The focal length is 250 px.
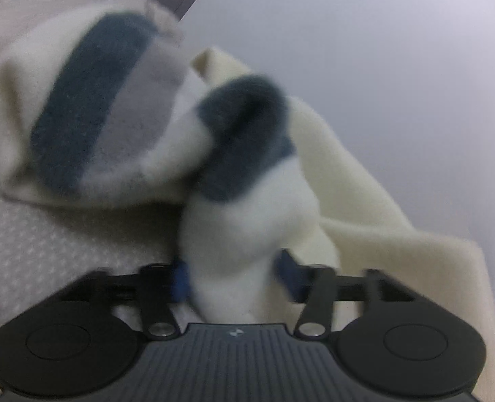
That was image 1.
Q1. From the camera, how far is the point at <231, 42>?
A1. roughly 0.891 m

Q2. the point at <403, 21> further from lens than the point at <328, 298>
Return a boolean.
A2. true

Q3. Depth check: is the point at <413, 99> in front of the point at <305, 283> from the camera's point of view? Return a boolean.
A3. false

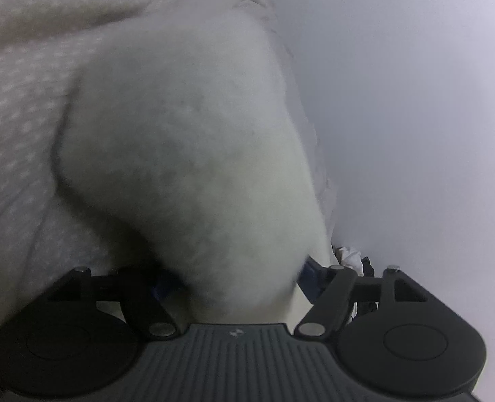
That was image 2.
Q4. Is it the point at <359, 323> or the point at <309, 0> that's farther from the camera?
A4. the point at <309, 0>

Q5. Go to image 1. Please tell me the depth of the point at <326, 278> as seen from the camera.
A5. roughly 0.098 m

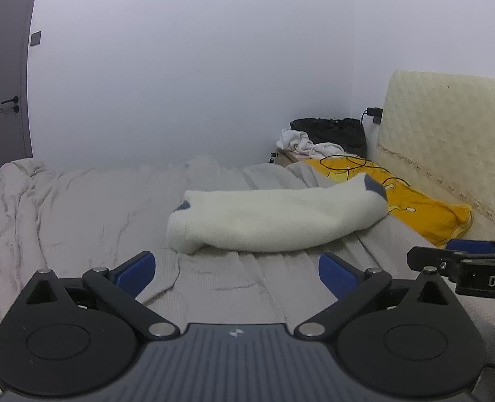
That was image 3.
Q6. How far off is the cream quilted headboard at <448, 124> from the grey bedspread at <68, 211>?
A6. roughly 1.268 m

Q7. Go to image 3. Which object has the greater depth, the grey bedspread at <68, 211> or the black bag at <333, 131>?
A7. the black bag

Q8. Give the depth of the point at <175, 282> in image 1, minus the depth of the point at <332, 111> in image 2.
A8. -1.022 m

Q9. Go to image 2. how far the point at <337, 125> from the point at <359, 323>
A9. roughly 1.211 m

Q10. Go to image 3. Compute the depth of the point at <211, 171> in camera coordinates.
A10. roughly 0.960 m

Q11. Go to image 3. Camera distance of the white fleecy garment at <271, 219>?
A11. roughly 0.581 m

